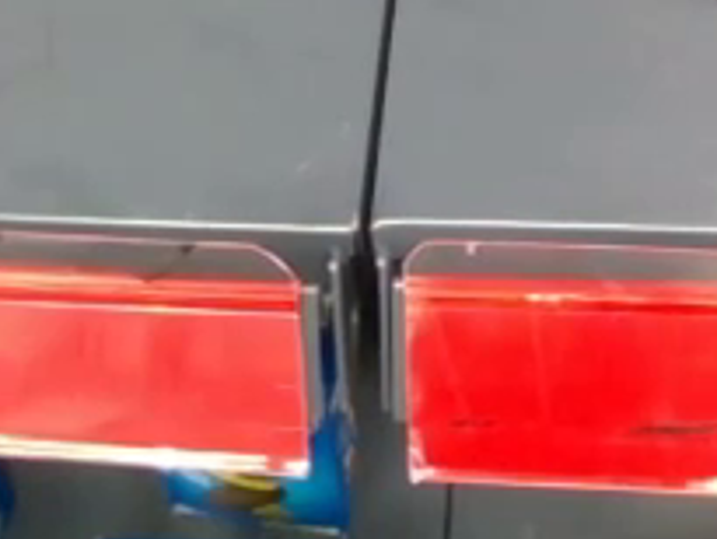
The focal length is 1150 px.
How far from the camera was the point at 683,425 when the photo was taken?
0.205 meters

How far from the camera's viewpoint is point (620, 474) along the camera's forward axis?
0.211 meters

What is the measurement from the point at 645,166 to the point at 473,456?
2.42 inches

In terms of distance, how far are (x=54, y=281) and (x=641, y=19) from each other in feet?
0.421

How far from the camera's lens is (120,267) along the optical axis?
0.210 m

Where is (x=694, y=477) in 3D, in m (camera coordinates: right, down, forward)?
(0.060, 0.037, 0.210)

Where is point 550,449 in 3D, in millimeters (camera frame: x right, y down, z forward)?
(34, 32, 210)

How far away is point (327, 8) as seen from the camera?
0.243m

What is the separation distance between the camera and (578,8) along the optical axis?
0.236m

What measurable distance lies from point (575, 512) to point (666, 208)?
0.422m

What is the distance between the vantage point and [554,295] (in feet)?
0.644

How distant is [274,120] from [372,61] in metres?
0.025

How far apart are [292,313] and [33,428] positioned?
6.1 centimetres

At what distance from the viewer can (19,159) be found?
0.736 ft

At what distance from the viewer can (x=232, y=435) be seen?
0.723ft

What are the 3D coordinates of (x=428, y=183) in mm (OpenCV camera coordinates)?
(13, -16, 211)

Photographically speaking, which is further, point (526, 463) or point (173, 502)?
point (173, 502)

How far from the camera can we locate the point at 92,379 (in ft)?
0.716

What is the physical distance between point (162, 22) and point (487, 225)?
0.090m
